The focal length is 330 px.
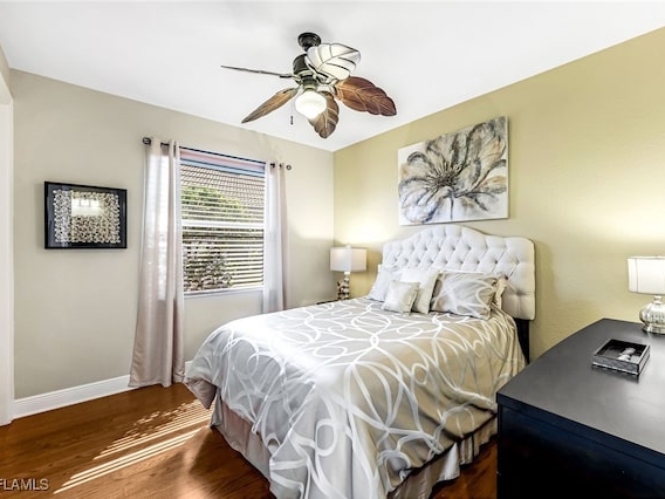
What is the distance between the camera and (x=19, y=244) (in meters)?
2.58

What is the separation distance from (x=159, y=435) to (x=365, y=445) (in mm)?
1725

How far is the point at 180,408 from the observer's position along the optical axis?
8.76ft

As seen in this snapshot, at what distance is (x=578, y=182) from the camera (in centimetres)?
234

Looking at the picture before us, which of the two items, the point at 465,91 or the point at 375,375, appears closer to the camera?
the point at 375,375

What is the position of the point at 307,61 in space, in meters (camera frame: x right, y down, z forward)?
(-0.14, -1.09, 1.90)

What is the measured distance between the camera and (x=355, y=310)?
2.68 m

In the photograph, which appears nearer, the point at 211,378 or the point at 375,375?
the point at 375,375

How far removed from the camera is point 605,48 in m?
2.19

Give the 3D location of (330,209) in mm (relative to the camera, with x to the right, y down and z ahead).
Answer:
(-16, -560, 4542)

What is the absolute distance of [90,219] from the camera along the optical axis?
9.29ft

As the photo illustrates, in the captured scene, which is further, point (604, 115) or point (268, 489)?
point (604, 115)

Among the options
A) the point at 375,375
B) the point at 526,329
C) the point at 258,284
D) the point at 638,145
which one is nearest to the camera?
the point at 375,375

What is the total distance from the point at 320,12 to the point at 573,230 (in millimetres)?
2272

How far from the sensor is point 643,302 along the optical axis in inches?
81.1

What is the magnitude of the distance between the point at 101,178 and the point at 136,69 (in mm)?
971

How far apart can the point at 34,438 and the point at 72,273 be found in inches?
47.5

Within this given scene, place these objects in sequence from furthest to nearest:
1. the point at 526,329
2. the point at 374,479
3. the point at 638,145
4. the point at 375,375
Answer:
the point at 526,329 > the point at 638,145 > the point at 375,375 > the point at 374,479

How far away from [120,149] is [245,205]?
1.27 meters

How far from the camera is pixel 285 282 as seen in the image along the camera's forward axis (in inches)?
154

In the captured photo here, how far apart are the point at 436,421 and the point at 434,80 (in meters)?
2.48

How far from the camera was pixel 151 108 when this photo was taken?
3.15 m

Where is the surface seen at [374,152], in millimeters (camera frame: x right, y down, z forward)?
(510, -1171, 3954)
